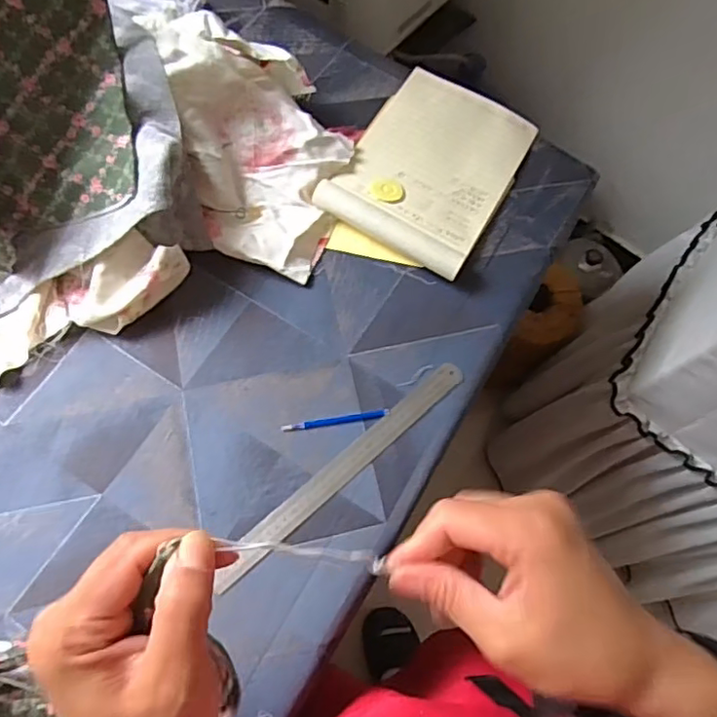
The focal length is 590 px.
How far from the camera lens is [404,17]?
3.775 feet

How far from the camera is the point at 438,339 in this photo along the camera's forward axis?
657 millimetres

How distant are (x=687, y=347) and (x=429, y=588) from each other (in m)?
0.666

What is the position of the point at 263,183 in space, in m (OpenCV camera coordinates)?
(-0.111, -0.203, 0.691)

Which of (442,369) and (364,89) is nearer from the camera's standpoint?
(442,369)

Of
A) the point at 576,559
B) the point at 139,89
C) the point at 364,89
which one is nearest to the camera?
the point at 576,559

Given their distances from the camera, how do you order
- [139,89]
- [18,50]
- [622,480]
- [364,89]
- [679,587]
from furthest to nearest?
[679,587]
[622,480]
[364,89]
[139,89]
[18,50]

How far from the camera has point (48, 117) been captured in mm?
599

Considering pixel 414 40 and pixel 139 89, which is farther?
pixel 414 40

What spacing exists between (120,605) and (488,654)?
0.505ft

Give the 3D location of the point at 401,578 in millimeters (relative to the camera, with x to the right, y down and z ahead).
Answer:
(20, 104, 280)

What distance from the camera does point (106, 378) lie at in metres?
0.610

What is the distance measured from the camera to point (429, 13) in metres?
1.197

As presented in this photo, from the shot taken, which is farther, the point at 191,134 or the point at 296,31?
the point at 296,31

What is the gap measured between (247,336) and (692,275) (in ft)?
2.374

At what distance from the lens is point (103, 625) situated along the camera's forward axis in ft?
0.749

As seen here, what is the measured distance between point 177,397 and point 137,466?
0.077 metres

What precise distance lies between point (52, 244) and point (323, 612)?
0.459 metres

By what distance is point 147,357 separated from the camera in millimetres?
620

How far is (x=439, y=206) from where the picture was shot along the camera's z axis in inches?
27.94

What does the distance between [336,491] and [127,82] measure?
473 mm

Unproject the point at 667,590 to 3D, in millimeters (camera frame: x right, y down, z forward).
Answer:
(614, 461, 1179)

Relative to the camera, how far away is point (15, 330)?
60.7cm
